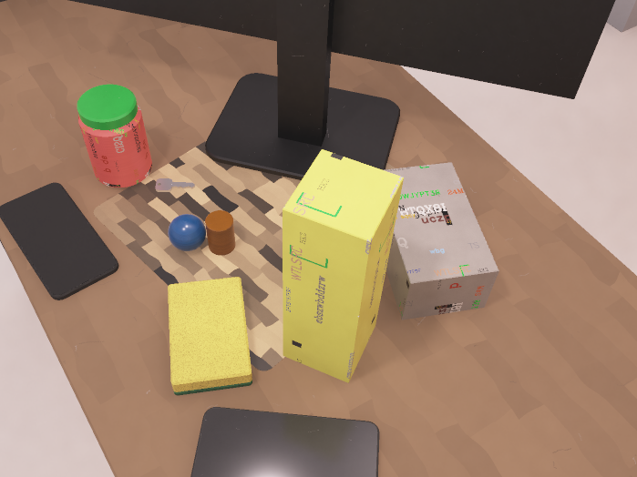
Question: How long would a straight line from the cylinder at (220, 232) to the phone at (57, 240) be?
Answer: around 0.178m

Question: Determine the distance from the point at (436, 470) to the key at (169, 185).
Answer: around 0.431m

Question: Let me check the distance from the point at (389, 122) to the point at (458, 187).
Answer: around 0.182m

